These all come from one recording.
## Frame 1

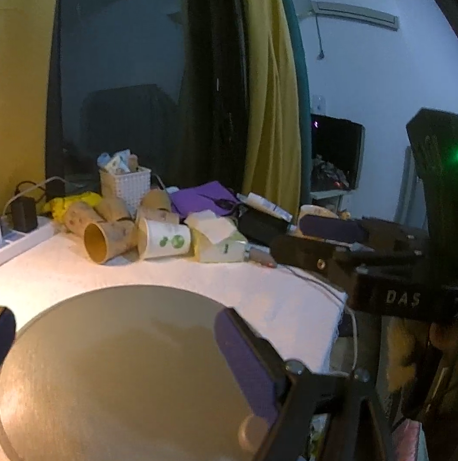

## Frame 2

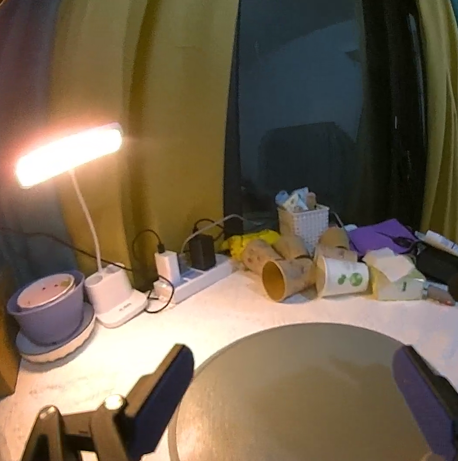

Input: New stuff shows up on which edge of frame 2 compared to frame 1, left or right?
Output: left
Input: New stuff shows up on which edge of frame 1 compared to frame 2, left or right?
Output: right
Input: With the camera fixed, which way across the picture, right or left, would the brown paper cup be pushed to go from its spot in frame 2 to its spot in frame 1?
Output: left
